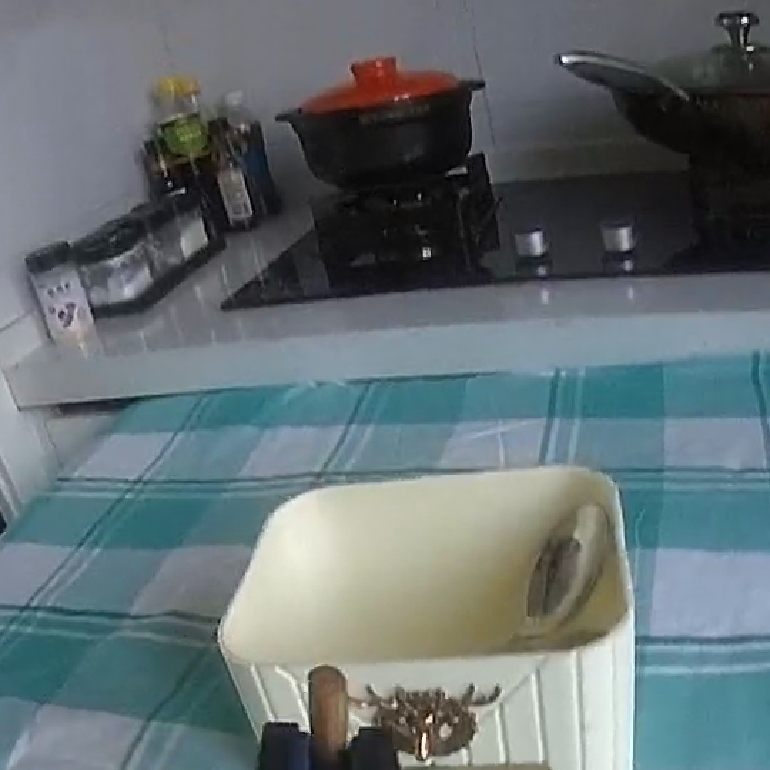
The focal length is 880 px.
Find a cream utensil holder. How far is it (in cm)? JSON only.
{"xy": [380, 581], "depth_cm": 43.1}
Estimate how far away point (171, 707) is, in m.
0.500
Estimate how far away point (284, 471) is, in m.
0.707
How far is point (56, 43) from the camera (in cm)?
99.6
